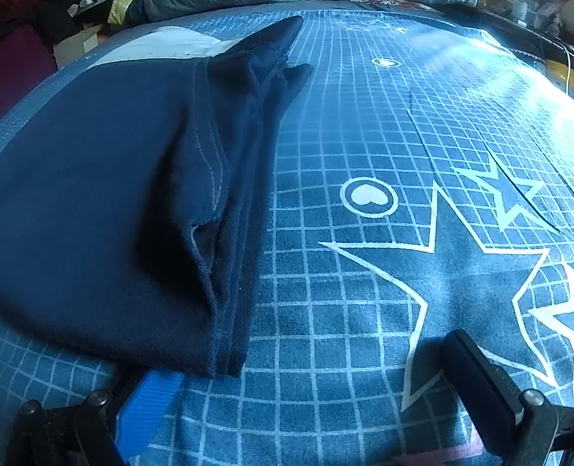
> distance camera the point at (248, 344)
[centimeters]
9.2 centimeters
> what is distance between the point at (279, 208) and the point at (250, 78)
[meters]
0.072 meters
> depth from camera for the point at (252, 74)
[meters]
0.137 meters
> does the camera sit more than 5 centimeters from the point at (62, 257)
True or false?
True
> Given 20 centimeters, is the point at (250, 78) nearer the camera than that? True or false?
True
